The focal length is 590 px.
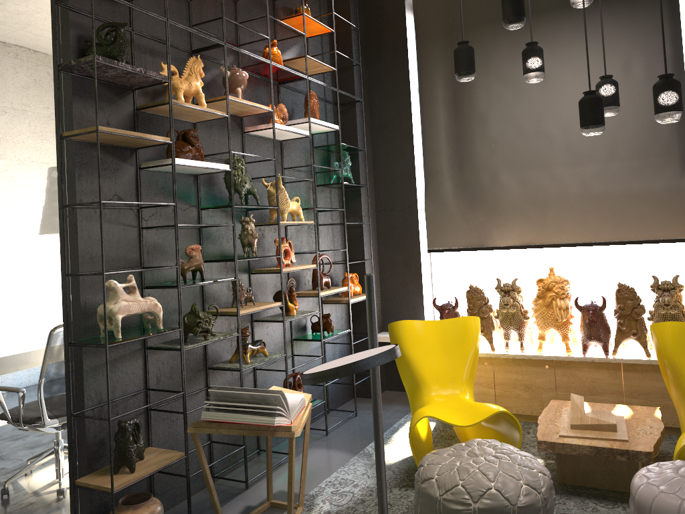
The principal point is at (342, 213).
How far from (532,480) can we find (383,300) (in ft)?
9.85

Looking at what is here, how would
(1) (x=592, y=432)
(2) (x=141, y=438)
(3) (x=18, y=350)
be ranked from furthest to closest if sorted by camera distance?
(1) (x=592, y=432) > (2) (x=141, y=438) > (3) (x=18, y=350)

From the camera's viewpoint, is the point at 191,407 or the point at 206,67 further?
the point at 206,67

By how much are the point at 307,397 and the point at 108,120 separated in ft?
6.23

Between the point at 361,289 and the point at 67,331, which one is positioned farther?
the point at 361,289

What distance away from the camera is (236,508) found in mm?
3345

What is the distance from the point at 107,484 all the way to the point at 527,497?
194 cm

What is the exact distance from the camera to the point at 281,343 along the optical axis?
4.49 metres

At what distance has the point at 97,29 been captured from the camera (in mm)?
3033

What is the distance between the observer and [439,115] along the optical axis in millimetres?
5455

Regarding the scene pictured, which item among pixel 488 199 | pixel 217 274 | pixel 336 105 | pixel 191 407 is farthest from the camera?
pixel 336 105

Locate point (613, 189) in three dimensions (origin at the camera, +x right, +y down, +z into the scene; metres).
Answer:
(2.18, -0.20, 4.77)

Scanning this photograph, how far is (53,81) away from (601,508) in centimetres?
356

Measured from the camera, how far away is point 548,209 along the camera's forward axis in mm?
4999

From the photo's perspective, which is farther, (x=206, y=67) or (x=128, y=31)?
(x=206, y=67)

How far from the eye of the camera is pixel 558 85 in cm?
497

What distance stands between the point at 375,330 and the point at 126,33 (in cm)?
281

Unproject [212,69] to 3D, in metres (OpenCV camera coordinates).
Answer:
(-0.88, -0.97, 3.98)

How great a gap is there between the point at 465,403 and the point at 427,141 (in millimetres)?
2549

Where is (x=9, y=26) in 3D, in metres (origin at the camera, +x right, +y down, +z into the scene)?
(-1.57, -0.88, 2.78)

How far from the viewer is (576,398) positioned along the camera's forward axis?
362 cm

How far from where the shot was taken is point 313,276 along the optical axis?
4.70m

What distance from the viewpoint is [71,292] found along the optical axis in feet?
9.78
